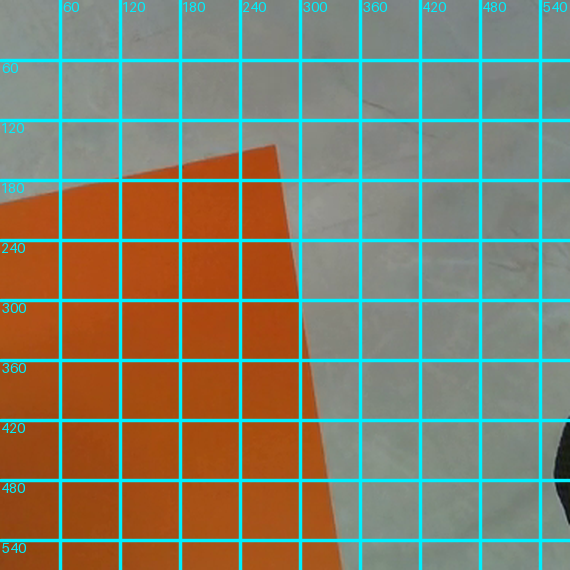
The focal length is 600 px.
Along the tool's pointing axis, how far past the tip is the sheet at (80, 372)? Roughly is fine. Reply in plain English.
Approx. 66 mm.
